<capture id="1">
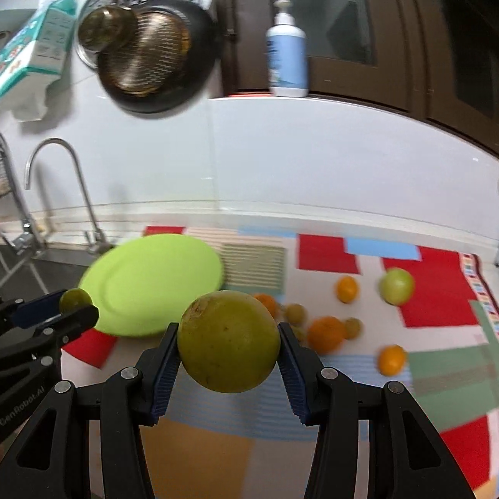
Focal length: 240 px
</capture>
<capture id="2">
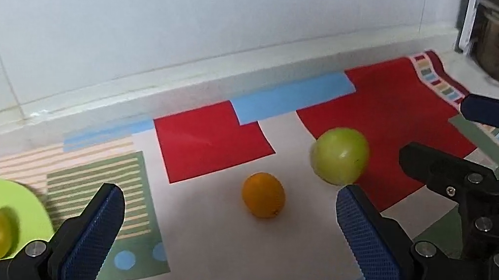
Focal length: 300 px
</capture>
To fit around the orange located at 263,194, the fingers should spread 33 mm.
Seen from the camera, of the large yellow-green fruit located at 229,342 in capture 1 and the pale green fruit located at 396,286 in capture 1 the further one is the pale green fruit.
